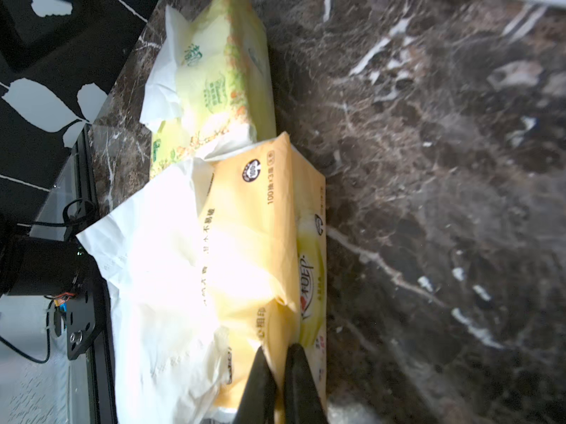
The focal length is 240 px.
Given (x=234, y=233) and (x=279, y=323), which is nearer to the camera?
(x=279, y=323)

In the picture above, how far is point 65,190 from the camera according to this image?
0.438 meters

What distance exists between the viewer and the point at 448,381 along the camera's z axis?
0.095m

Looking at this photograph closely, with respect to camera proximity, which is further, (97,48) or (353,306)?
(97,48)

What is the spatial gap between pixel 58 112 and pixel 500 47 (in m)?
0.627

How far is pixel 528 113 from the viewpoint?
103 millimetres

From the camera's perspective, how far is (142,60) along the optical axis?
0.369 m

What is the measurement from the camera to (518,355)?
3.43 inches

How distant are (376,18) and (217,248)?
0.163m

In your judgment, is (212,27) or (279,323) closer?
(279,323)

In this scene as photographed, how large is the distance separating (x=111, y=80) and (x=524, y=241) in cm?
60.6

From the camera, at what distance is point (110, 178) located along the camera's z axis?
335mm

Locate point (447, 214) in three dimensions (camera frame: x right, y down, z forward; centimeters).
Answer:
(7.4, 0.1, 10.9)

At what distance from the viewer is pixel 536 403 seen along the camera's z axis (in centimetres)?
8.2

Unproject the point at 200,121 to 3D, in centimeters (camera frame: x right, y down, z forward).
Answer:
(-4.9, -5.0, 14.1)

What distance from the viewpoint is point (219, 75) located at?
13.9cm

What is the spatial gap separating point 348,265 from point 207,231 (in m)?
0.075

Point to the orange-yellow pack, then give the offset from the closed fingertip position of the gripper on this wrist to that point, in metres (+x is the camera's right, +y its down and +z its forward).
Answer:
(245, 227), offset (-0.015, -0.046, 0.010)
